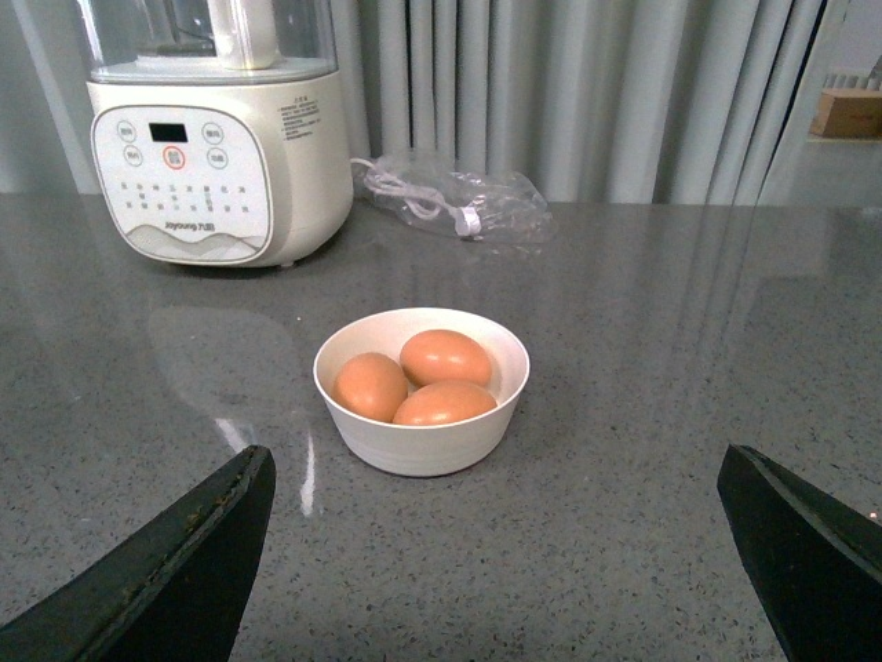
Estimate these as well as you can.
Q: What's the white bowl at x=396, y=448's width? Roughly is fine.
A: 11 cm
Q: which is nearer, the top egg at x=438, y=355 or the white bowl at x=396, y=448
A: the white bowl
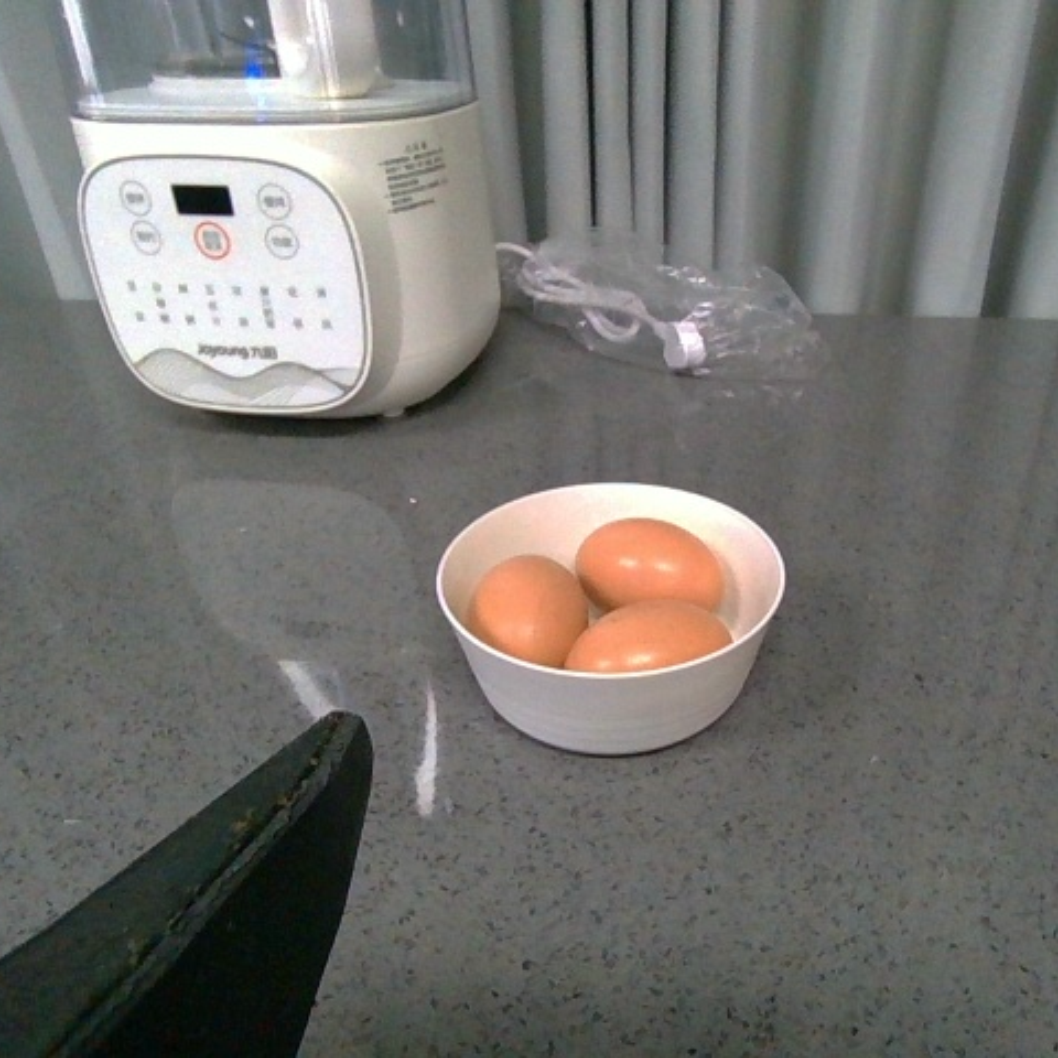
Q: which is nearer, the white bowl at x=571, y=710 or the top egg at x=633, y=560
A: the white bowl
